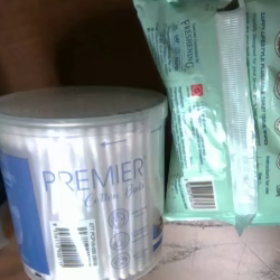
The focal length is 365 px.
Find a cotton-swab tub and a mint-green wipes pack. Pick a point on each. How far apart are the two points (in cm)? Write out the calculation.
Cotton-swab tub: pixel (78, 188), depth ≈ 14.6 cm
Mint-green wipes pack: pixel (235, 106), depth ≈ 16.1 cm
Gap across the image ≈ 7.5 cm
Depth gap = 16.1 - 14.6 = 1.5 cm
Total distance = √(gap across the image² + depth gap²) = √(7.5² + 1.5²) = 7.6 cm
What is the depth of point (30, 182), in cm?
14.7
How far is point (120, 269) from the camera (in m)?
0.169
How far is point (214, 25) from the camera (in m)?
0.151
